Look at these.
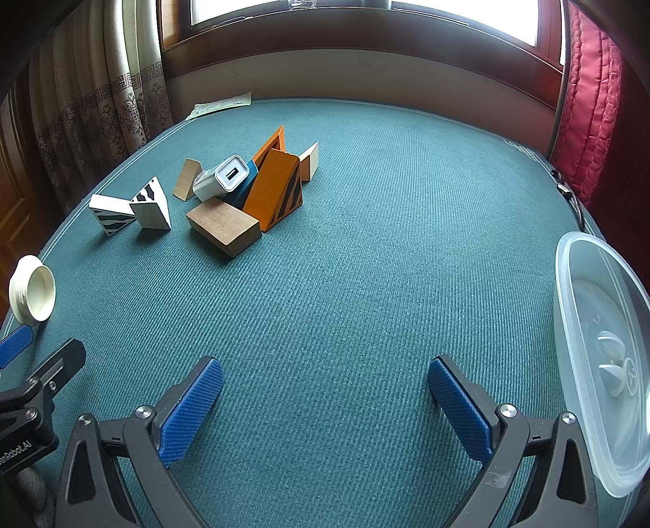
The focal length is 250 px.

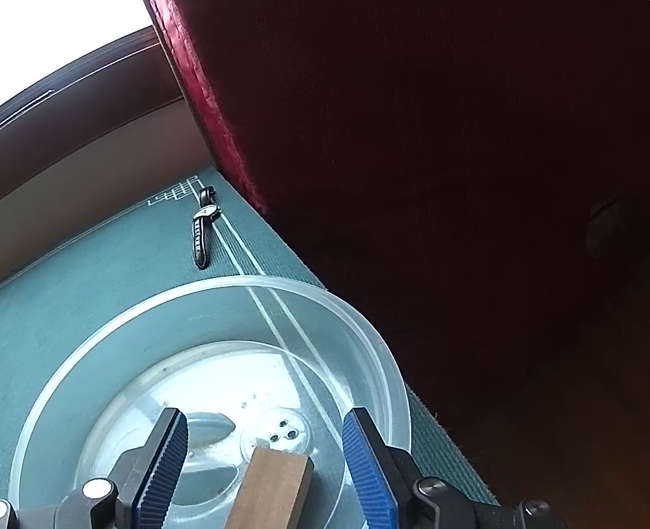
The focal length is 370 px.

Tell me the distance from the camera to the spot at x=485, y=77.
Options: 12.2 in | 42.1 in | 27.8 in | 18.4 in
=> 18.4 in
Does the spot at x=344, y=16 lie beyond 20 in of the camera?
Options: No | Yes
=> No
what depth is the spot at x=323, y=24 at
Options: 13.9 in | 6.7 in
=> 13.9 in
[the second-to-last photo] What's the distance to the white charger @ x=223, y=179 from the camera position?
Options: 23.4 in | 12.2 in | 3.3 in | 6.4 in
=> 6.4 in
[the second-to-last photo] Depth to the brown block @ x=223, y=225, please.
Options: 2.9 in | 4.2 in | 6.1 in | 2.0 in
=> 6.1 in
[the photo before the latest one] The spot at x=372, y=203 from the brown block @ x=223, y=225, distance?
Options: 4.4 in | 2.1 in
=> 4.4 in
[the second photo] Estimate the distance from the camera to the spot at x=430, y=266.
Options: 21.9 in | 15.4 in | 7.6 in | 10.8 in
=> 21.9 in
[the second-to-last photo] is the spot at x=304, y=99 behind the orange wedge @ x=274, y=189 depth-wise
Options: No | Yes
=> Yes
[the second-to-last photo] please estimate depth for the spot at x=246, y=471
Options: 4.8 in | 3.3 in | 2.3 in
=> 3.3 in
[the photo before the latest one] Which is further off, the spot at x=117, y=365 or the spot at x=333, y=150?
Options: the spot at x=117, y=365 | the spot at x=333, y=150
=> the spot at x=333, y=150
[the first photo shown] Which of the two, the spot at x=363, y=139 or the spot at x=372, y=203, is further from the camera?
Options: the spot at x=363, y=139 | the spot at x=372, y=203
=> the spot at x=363, y=139
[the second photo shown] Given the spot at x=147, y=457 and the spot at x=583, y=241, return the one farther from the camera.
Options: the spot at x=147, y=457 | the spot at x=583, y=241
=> the spot at x=583, y=241
